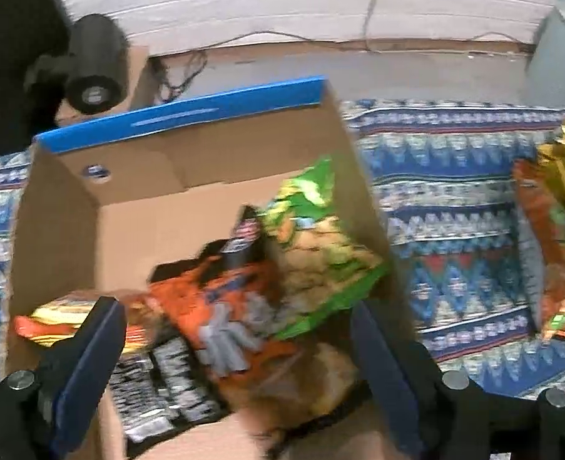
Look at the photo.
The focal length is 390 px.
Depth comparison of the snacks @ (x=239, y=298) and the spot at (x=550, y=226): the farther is the spot at (x=550, y=226).
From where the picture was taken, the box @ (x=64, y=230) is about 27 cm away.
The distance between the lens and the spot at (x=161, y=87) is 89 cm.
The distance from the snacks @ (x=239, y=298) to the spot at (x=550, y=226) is 27 cm.
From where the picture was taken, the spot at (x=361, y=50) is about 94 cm away.
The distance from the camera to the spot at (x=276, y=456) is 25 cm.
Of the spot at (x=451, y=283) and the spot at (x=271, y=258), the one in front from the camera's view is the spot at (x=271, y=258).
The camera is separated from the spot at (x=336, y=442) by 26 cm.
